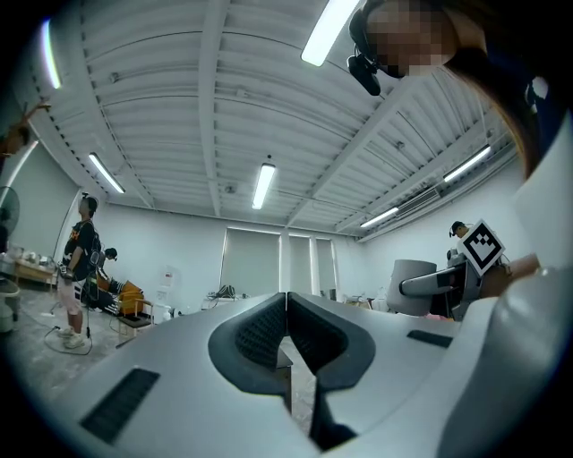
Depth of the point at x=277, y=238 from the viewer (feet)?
15.2

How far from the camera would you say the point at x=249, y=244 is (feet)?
13.8

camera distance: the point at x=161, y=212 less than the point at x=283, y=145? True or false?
False

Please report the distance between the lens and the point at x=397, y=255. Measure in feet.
14.3

